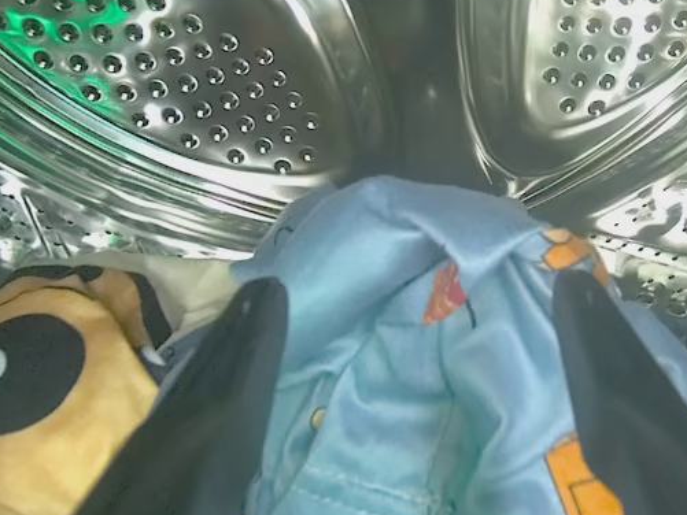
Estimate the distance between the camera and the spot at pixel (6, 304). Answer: 9.0 in
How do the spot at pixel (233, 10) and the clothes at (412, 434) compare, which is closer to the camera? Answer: the clothes at (412, 434)
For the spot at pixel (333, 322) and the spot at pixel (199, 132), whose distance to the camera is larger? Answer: the spot at pixel (199, 132)
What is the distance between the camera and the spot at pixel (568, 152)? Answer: 14.9 in
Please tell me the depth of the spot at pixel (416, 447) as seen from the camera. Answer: 6.4 in
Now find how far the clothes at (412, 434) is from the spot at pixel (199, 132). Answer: 10.8 in
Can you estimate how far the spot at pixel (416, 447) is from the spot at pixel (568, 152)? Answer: 10.5 in
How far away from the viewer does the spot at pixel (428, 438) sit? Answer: 6.4 in
